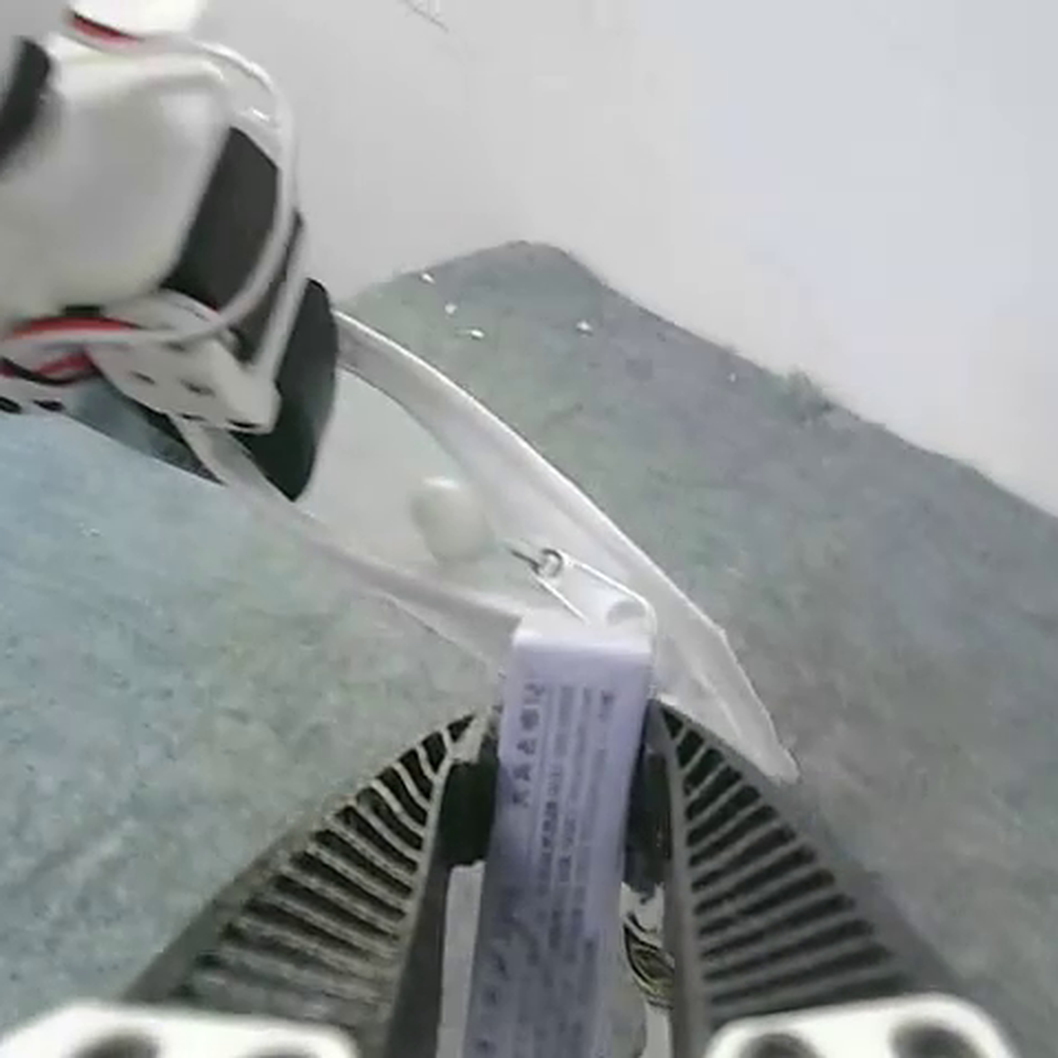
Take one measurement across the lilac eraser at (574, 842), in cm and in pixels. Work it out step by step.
Actual size: about 1.6 cm
Edge pixels: (490, 833), (621, 847)
Apparent size = sqrt((621 - 490)^2 + (847 - 833)^2) = 132 px
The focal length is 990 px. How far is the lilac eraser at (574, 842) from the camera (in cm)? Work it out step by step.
Distance from the camera = focal length * actual size / apparent size = 990 * 1.6 / 132 = 12.0 cm
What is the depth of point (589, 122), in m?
0.615
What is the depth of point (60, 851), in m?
0.316
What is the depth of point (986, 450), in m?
0.490
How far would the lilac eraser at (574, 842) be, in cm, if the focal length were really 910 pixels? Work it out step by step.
Distance from the camera = focal length * actual size / apparent size = 910 * 1.6 / 132 = 11.0 cm
